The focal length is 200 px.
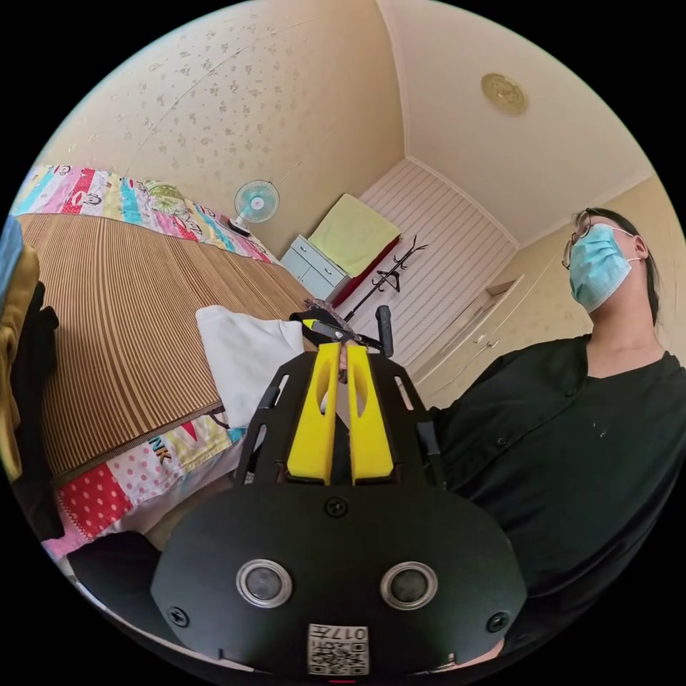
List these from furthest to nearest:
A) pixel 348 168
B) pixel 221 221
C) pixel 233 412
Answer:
1. pixel 348 168
2. pixel 221 221
3. pixel 233 412

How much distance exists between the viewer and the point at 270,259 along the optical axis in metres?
1.491

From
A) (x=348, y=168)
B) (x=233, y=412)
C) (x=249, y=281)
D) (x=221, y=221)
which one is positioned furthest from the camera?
(x=348, y=168)

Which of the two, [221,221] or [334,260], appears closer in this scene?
[221,221]

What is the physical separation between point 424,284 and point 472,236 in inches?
45.04

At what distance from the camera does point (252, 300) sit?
0.824 metres

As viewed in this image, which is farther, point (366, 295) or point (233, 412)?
point (366, 295)

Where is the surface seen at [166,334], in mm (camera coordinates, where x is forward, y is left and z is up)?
(364, 421, 40)

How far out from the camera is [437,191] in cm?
241.6

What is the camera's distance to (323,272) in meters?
2.555

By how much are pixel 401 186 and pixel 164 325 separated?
3644mm

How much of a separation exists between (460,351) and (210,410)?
1960 millimetres

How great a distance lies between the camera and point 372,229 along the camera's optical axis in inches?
97.03

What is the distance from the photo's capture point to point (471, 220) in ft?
7.793

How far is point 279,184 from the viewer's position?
1632mm

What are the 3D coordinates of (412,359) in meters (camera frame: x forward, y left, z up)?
(3.030, -1.050, -0.123)

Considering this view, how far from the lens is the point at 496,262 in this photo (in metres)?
2.397

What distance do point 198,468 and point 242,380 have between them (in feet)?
0.788

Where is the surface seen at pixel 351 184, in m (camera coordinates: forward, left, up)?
(2.378, -0.090, 2.450)

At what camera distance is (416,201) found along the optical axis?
8.347ft

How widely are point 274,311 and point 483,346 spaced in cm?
154.3

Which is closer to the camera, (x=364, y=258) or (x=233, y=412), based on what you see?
(x=233, y=412)

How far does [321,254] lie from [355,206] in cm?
88.6
